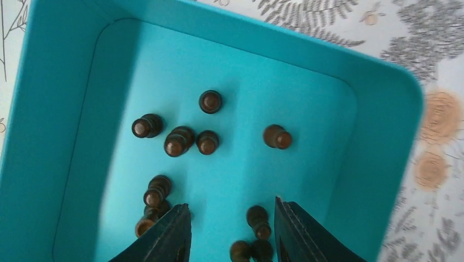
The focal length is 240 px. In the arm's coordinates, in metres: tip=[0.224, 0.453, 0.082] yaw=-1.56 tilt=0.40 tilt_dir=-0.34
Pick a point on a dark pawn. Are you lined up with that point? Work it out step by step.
Dark pawn: at (147, 125)
Spot straight below the gripper: (225, 174)
Offset right in the image ≈ -0.045 m
Offset up in the image ≈ 0.036 m
Image right, in the arm's axes = (cos(yaw), sin(yaw)) = (cos(-1.56), sin(-1.56)) = (0.011, -1.000)
Image up, in the arm's axes = (-sin(yaw), cos(yaw)) = (1.000, 0.011)
Move = offset right × image right + offset up × image up = -0.045 × (0.011, -1.000) + 0.036 × (1.000, 0.011) = (0.036, 0.045) m
Target = tip + move = (0.224, 0.453) + (0.036, 0.045) = (0.260, 0.498) m
Distance to move = √(0.036² + 0.045²) = 0.058 m
Lined up (within 0.02 m)? 0.058 ≥ 0.02, so no
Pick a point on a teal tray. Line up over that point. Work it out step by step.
Teal tray: at (123, 59)
Spot straight below the gripper: (225, 174)
Offset right in the image ≈ -0.064 m
Offset up in the image ≈ 0.080 m
Image right, in the arm's axes = (cos(yaw), sin(yaw)) = (cos(-1.56), sin(-1.56)) = (0.011, -1.000)
Image up, in the arm's axes = (-sin(yaw), cos(yaw)) = (1.000, 0.011)
Move = offset right × image right + offset up × image up = -0.064 × (0.011, -1.000) + 0.080 × (1.000, 0.011) = (0.079, 0.065) m
Target = tip + move = (0.224, 0.453) + (0.079, 0.065) = (0.303, 0.518) m
Distance to move = √(0.079² + 0.065²) = 0.102 m
Lined up before the move (within 0.02 m)? 0.102 ≥ 0.02, so no
